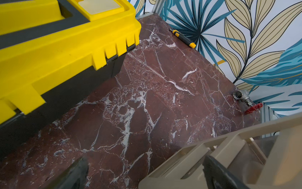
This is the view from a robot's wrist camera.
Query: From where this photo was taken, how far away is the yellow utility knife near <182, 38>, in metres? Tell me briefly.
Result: 0.612 metres or so.
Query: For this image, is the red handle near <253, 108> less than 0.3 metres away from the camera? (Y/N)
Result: N
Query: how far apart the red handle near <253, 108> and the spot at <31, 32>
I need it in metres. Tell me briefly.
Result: That's roughly 0.702 metres.
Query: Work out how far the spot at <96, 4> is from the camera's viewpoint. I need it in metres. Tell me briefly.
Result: Roughly 0.192 metres.
